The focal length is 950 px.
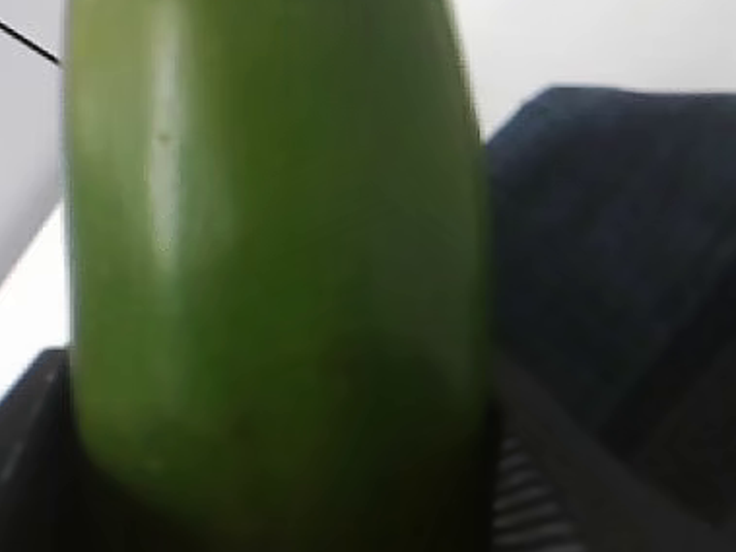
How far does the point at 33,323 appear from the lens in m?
0.627

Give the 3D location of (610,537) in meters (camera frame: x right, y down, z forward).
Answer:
(0.019, 0.021, 0.080)

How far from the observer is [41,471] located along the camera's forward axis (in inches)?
3.47

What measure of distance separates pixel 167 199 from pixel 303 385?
2.1 centimetres

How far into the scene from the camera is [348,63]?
0.083 meters

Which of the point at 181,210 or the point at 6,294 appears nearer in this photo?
the point at 181,210

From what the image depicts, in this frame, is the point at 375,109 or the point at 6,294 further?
the point at 6,294

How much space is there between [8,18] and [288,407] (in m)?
0.614

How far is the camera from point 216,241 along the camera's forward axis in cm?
8.3

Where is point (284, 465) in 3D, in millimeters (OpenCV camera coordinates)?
(-8, 17, 89)

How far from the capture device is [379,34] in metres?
0.085

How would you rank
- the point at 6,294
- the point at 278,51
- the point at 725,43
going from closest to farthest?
1. the point at 278,51
2. the point at 725,43
3. the point at 6,294

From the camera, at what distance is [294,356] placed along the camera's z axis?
0.283 ft

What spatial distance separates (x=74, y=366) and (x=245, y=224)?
27 millimetres

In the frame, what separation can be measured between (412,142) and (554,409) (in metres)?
0.033

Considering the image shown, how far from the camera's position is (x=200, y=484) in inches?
3.53

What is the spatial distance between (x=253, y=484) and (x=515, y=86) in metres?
0.358

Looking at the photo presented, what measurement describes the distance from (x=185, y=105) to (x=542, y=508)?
0.046 meters

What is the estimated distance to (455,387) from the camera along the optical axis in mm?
96

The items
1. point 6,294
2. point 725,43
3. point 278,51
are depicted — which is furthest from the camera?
point 6,294

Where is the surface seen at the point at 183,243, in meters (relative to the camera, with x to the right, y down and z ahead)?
(-0.016, -0.003, 0.084)

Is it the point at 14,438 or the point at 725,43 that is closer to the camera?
the point at 14,438

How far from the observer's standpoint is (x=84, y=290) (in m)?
0.091
